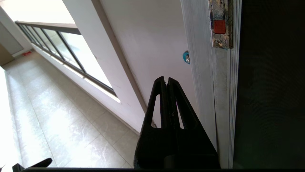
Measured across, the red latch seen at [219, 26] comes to 13mm.
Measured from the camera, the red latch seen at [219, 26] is 175mm away.
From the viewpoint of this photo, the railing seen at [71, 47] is 1896mm away.
